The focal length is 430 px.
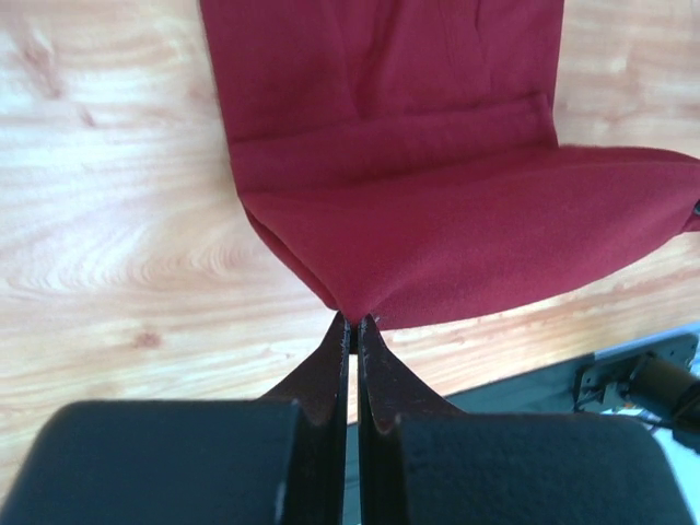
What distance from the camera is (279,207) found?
255 millimetres

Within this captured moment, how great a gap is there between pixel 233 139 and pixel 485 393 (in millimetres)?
333

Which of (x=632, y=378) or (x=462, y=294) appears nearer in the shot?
(x=462, y=294)

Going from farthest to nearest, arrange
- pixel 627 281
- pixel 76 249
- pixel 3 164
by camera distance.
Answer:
pixel 627 281 → pixel 76 249 → pixel 3 164

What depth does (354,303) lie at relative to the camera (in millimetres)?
139

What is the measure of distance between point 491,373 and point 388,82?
0.291 metres

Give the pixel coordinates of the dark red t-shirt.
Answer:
(438,197)

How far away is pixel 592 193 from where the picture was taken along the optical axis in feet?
0.625

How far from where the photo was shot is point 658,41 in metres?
0.375

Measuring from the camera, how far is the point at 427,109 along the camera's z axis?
1.015 feet

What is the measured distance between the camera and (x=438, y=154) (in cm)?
31.6

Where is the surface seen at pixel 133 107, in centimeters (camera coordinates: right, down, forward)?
(-12.9, -9.1, 24.3)

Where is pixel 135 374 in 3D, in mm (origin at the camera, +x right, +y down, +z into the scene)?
(-153, 75, 291)

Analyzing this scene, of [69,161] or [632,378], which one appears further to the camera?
[632,378]

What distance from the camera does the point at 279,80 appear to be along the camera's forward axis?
263 millimetres

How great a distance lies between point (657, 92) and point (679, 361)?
339mm

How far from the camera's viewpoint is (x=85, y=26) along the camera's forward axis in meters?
0.224

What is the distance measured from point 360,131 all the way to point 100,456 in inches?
11.15
